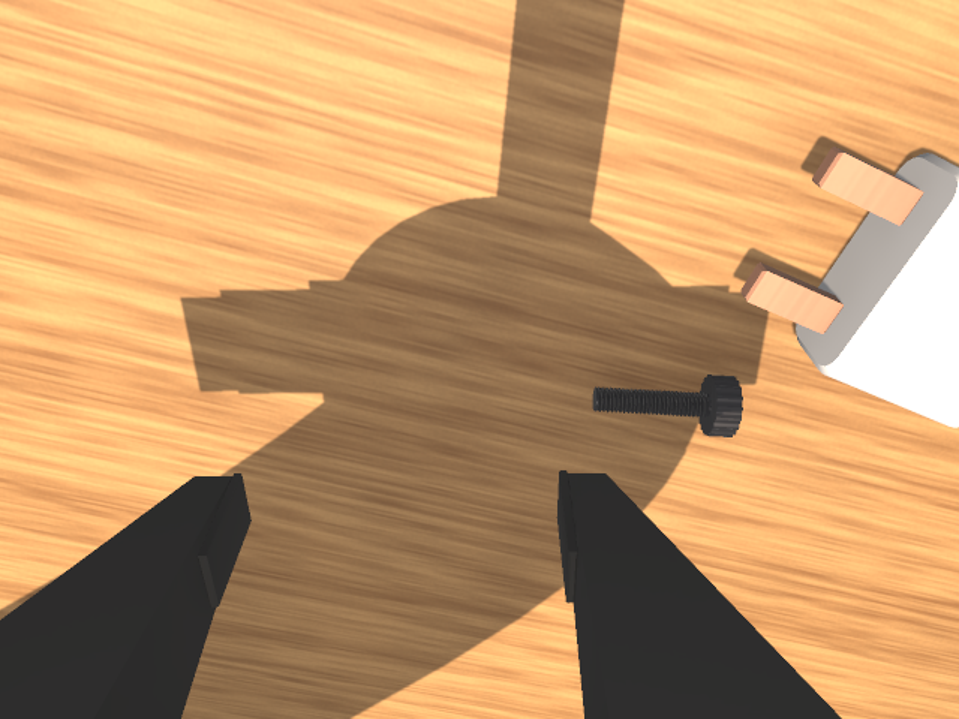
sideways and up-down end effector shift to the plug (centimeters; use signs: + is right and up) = [+8.2, +0.9]
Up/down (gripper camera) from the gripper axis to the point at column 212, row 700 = down
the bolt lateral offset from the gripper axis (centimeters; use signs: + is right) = +5.2
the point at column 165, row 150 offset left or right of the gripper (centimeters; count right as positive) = -4.4
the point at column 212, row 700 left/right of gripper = left
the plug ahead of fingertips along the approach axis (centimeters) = 3.9
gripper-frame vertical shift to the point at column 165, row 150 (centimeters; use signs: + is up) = +2.7
